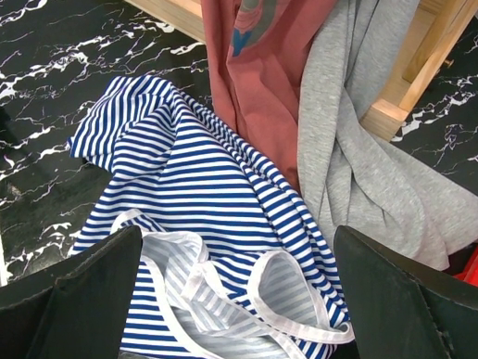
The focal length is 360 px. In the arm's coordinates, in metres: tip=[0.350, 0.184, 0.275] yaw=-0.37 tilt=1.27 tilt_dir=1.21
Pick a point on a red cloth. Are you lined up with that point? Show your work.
Red cloth: pixel (265, 7)
Going straight down, the gripper lands at: (244, 290)
Offset right in the image ≈ 0.022 m
Offset up in the image ≈ 0.233 m
Image right, in the arm's axes = (cos(yaw), sin(yaw)) = (cos(-0.37), sin(-0.37)) = (0.932, -0.362)
Image up, in the arm's axes = (-sin(yaw), cos(yaw)) = (0.362, 0.932)
Move = offset right * image right + offset up * image up = 0.022 * (0.932, -0.362) + 0.233 * (0.362, 0.932) = (0.105, 0.209) m
Goal = tip + move = (0.350, 0.184) + (0.105, 0.209) = (0.455, 0.393) m
Distance to move = sqrt(0.105^2 + 0.209^2) = 0.234 m
Lined up (within 0.02 m)? 0.234 >= 0.02, so no
